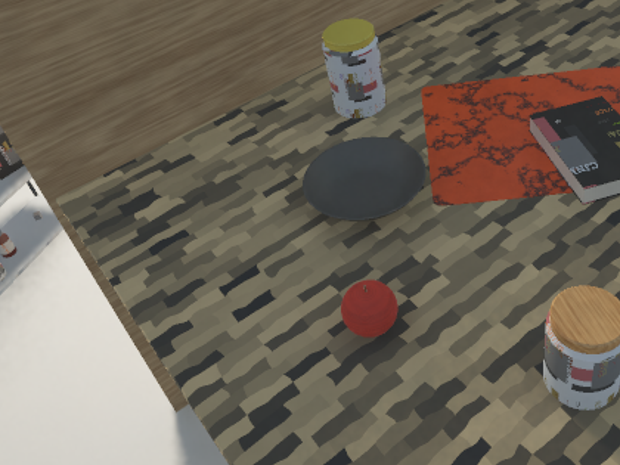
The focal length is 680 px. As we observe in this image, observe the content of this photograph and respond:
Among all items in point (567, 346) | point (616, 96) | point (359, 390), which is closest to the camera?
point (567, 346)

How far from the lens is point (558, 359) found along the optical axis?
654 millimetres

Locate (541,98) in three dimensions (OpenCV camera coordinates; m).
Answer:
(0.376, -0.218, 1.064)

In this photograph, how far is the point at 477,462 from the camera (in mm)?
683

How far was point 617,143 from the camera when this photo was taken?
0.91 metres

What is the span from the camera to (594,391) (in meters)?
0.66

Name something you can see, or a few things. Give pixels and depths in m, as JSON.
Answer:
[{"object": "book", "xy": [595, 149], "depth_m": 0.912}, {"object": "bowl", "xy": [363, 179], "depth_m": 1.004}, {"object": "jar", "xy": [355, 68], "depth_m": 1.040}]

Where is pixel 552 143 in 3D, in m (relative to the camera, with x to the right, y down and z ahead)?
(0.348, -0.126, 0.938)

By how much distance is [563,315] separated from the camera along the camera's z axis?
644mm

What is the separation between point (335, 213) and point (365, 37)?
28.2cm

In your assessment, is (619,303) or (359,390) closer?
(619,303)

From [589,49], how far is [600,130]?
27.6 centimetres

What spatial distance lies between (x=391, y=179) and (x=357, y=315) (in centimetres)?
28.3

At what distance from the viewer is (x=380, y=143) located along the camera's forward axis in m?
1.02

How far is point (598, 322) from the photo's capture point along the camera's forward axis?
24.81 inches

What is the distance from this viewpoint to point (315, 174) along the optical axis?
100.0 cm

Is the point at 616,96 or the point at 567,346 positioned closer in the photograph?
the point at 567,346

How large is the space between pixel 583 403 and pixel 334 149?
1.684 ft
